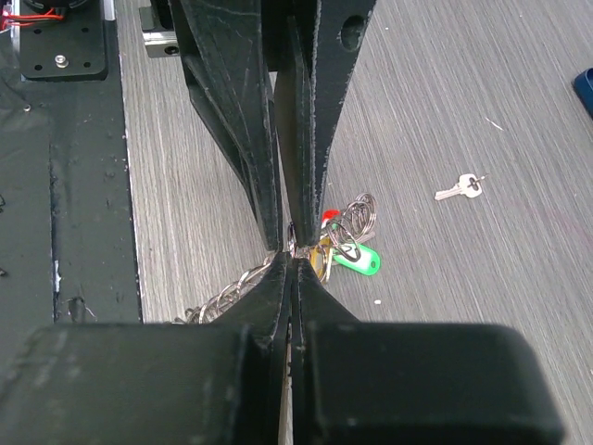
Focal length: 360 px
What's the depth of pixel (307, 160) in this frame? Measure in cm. 12.5cm
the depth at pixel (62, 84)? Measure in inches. 12.7in
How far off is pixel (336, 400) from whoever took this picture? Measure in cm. 3.0cm
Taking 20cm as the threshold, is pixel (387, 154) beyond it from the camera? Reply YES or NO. YES
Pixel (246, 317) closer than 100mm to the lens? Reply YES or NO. YES
